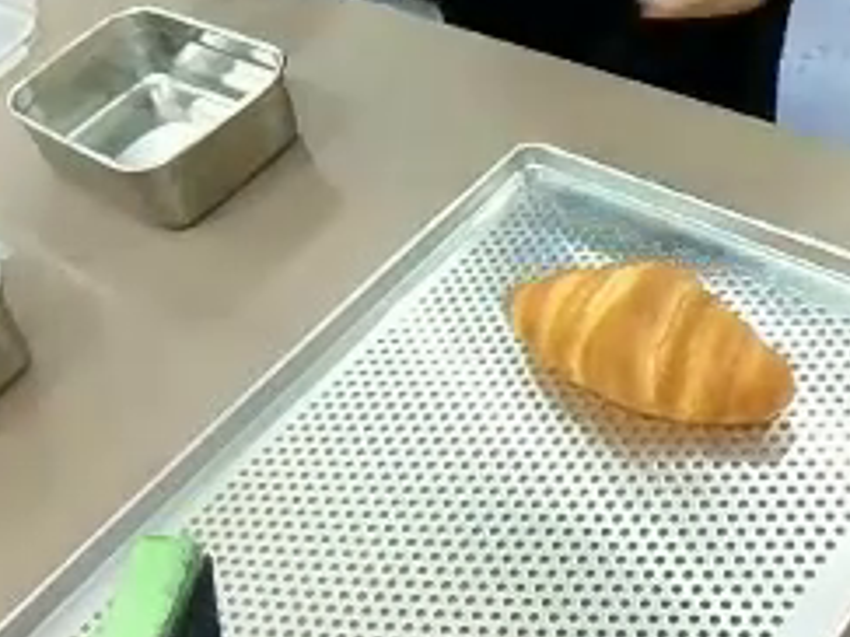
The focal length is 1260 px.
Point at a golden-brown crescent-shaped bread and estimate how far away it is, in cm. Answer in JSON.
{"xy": [652, 341], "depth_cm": 54.0}
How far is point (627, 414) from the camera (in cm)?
56.5
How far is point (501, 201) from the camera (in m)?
0.692
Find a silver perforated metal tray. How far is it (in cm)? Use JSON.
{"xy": [397, 624], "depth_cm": 50.1}
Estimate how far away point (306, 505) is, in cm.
55.7
